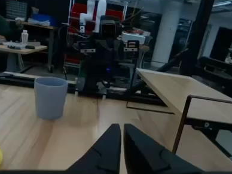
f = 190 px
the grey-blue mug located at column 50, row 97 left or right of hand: Left
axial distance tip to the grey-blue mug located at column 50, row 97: 376 mm
